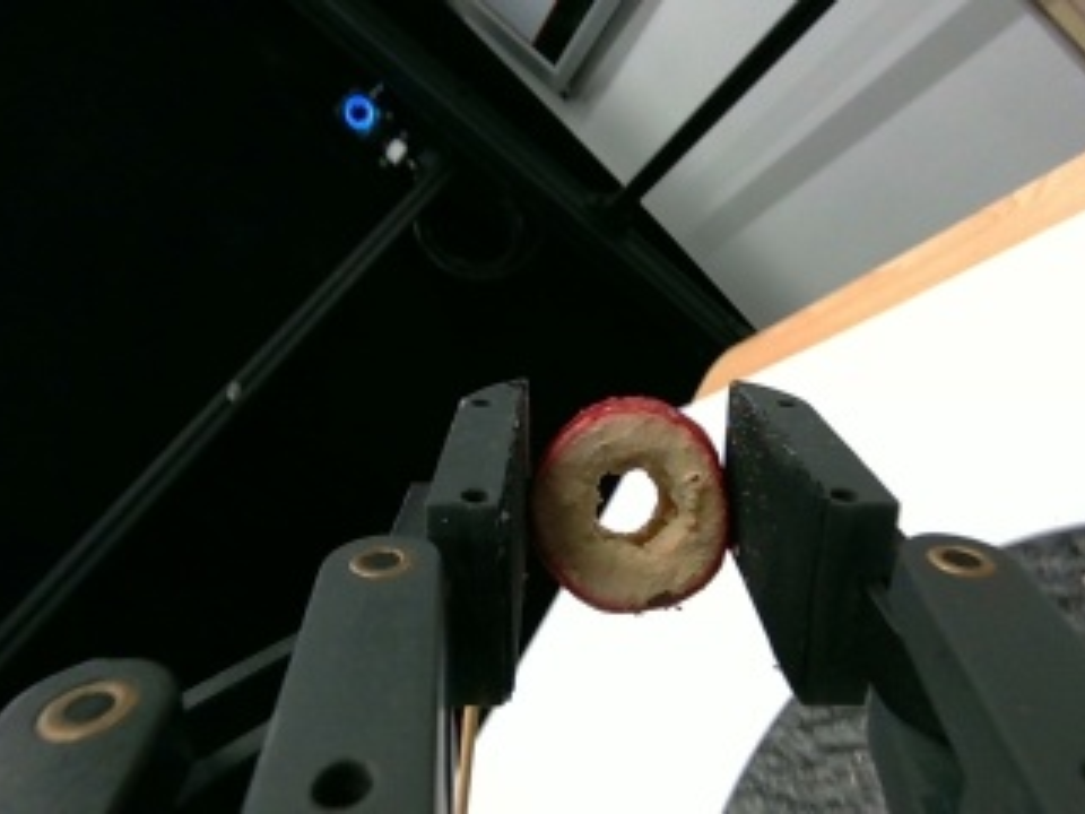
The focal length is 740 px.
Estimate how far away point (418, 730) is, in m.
0.05
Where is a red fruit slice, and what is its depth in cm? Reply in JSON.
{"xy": [628, 571], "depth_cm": 10.2}
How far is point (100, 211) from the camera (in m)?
1.24
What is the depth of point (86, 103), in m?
1.27
